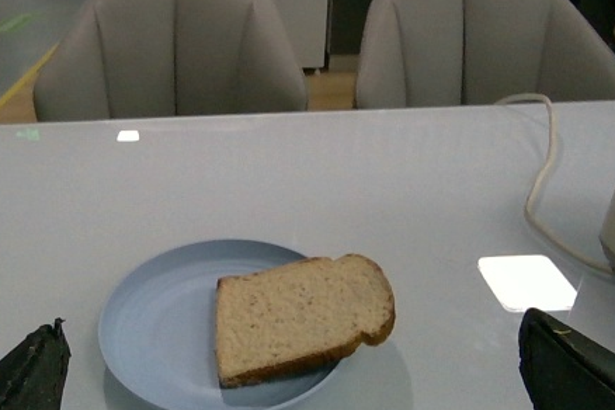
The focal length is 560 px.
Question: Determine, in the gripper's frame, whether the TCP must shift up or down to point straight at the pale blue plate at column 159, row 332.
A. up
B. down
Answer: B

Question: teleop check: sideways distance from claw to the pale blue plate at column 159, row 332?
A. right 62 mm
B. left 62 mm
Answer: B

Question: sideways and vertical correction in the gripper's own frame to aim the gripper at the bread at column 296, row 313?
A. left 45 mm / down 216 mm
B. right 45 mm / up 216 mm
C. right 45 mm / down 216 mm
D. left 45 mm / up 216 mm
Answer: C

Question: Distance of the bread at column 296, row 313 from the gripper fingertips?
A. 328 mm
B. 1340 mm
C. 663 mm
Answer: A

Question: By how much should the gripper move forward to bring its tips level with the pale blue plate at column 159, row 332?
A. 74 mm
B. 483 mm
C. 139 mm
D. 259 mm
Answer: D

